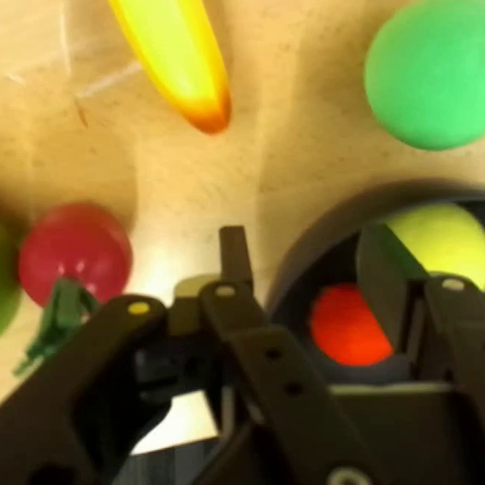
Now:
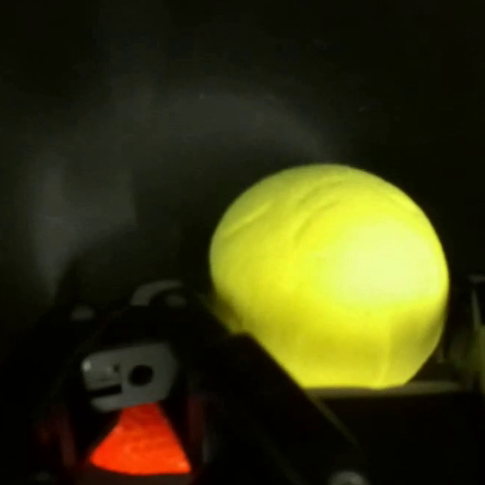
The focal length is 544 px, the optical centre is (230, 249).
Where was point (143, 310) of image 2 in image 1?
on the gripper
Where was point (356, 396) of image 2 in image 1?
on the gripper
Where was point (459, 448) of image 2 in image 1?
on the gripper
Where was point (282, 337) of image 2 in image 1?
hidden
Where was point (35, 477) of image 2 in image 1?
on the gripper
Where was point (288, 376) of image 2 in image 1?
on the gripper
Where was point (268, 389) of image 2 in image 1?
on the gripper
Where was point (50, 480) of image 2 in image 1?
on the gripper
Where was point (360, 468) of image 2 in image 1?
on the gripper
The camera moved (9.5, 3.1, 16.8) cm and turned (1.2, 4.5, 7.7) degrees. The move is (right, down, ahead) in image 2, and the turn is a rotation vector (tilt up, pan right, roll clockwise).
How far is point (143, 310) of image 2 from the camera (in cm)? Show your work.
Match in image 1: it moves with the camera, so can't triangulate
Depth ≈ 12.0 cm
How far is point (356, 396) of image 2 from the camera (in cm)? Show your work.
Match in image 1: it moves with the camera, so can't triangulate
Depth ≈ 9.1 cm
